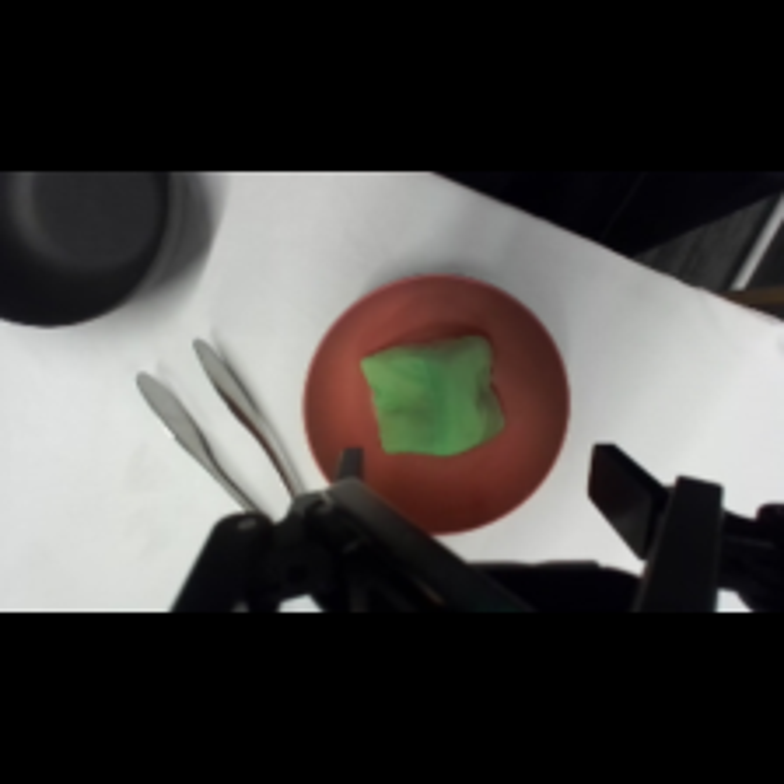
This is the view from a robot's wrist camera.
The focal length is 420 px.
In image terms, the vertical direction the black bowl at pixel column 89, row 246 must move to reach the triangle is down.
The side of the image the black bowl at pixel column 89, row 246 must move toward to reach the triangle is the right.
